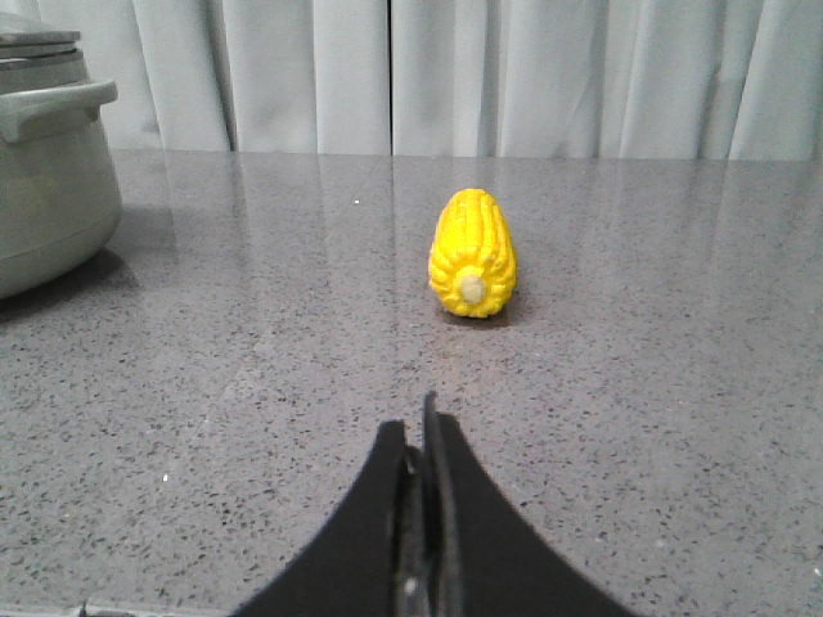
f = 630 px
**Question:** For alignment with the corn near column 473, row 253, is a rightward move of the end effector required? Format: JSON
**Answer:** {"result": true}

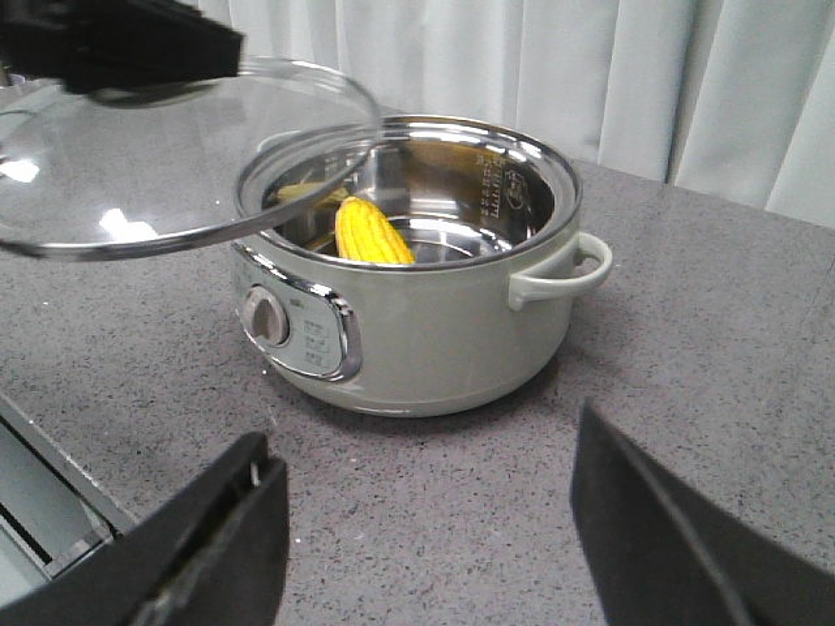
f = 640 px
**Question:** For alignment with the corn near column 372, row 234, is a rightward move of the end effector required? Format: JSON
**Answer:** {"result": false}

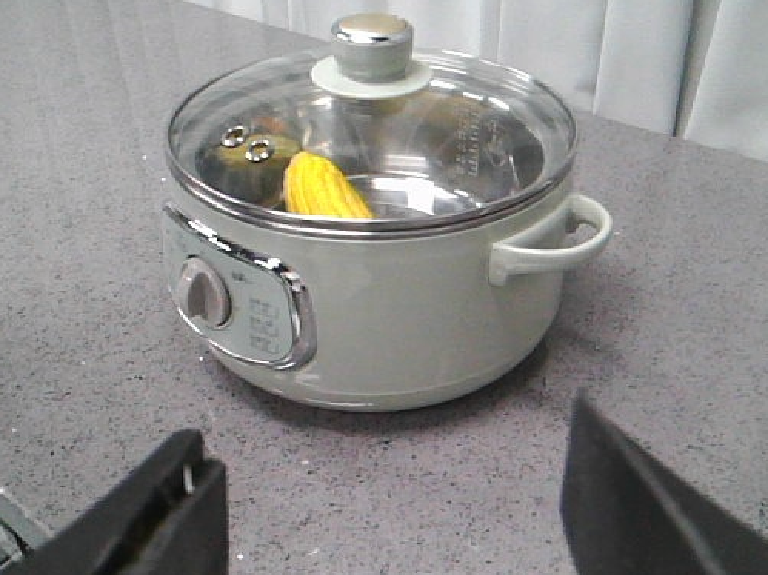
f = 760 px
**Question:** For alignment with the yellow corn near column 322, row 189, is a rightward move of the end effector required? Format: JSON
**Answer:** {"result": false}

